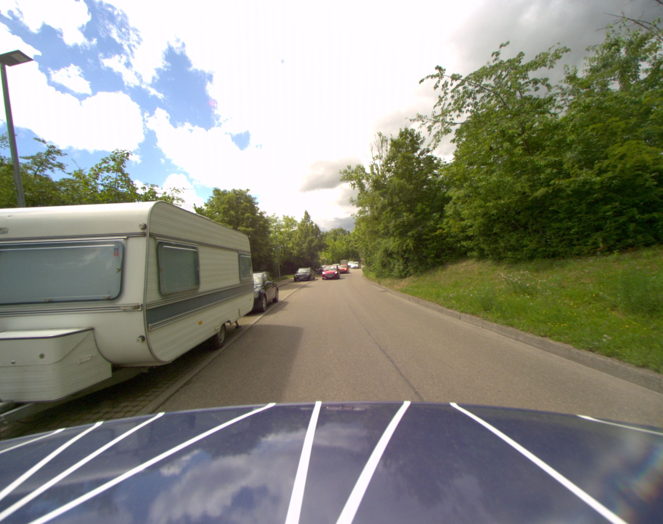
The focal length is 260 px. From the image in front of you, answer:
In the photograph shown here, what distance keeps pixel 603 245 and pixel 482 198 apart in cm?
331

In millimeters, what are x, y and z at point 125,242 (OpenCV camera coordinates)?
(-2286, -208, 2806)

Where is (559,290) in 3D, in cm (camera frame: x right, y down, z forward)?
(535, 68, 641)

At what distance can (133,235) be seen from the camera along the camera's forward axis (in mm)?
2833

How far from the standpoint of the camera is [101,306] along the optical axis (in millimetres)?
2746

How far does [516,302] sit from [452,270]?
6370mm

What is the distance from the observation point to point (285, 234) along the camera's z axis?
42.2 meters

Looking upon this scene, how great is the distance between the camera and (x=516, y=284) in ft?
22.1

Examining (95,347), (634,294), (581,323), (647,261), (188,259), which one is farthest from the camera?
(647,261)

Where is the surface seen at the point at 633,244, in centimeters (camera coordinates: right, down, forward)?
(753, -42, 695)

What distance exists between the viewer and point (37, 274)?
2.77 metres

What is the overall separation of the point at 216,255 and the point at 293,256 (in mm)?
39524

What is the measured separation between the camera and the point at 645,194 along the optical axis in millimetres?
6656

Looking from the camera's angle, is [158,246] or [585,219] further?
[585,219]

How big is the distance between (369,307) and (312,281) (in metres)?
17.6

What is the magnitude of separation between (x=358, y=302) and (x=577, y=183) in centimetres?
810

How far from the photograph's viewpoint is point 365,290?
17.2 meters

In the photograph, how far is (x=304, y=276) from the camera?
27645 mm

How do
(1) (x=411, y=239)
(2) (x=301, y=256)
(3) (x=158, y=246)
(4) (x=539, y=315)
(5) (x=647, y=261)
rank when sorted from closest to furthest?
(3) (x=158, y=246) → (4) (x=539, y=315) → (5) (x=647, y=261) → (1) (x=411, y=239) → (2) (x=301, y=256)

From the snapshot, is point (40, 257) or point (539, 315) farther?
point (539, 315)

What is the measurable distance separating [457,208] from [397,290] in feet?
16.6

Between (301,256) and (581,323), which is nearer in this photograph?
(581,323)

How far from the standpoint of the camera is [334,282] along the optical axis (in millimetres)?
26727
